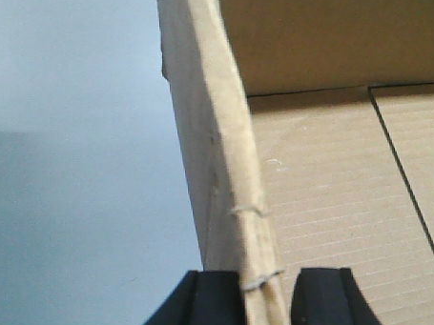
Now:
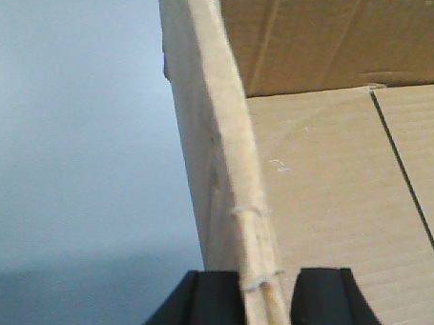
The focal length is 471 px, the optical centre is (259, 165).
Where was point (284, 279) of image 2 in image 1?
[284, 279]
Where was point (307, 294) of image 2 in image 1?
on the gripper
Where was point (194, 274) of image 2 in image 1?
on the gripper
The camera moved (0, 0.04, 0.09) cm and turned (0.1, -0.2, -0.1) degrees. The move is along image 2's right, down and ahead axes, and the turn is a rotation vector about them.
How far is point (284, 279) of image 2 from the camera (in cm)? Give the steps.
Match in image 1: (284, 279)
Lens distortion: small
Corrected for the turn = (284, 279) rotated by (-0.1, 0.2, 0.1) degrees = (285, 280)
Parallax in x = 285 - 284 = 1 px, too small to triangulate
Depth by eye ≈ 28.2 cm
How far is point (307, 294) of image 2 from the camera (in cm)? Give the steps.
Match in image 1: it moves with the camera, so can't triangulate
Depth by eye ≈ 9.2 cm
